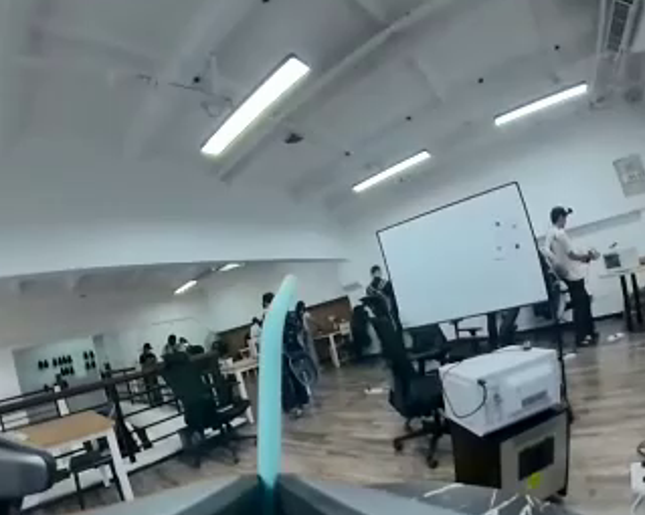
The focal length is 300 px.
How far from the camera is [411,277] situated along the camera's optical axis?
8.639 feet

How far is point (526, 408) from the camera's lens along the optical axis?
3.456 ft

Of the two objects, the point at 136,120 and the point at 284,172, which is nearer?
the point at 136,120

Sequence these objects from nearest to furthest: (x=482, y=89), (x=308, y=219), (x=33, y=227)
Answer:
(x=33, y=227), (x=482, y=89), (x=308, y=219)

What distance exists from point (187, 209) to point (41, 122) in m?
1.967

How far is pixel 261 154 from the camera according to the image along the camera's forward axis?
13.825ft

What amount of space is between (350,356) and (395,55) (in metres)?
4.654

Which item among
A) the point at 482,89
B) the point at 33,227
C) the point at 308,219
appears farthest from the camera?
the point at 308,219

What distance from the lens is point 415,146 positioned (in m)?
4.840

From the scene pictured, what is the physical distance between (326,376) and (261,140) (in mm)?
3945

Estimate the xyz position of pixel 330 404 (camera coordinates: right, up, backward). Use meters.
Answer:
(0.145, -1.817, -3.485)

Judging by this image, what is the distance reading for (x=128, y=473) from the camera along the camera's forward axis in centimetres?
202.4

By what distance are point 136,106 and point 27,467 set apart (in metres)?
3.677

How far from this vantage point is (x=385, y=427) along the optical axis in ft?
8.141

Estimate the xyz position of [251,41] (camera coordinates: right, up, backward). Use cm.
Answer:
(-57.8, 205.9, -260.6)

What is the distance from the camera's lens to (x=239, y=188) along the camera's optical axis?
4453 mm

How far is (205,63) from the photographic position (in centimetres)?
259.5

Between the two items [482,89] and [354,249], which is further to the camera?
[354,249]

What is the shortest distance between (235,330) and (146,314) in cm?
163.2

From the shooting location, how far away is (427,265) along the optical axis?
2568mm

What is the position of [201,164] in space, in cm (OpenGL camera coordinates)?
(-162.8, 134.1, -400.1)

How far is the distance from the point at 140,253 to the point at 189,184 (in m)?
1.254

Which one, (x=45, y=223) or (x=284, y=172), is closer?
(x=45, y=223)
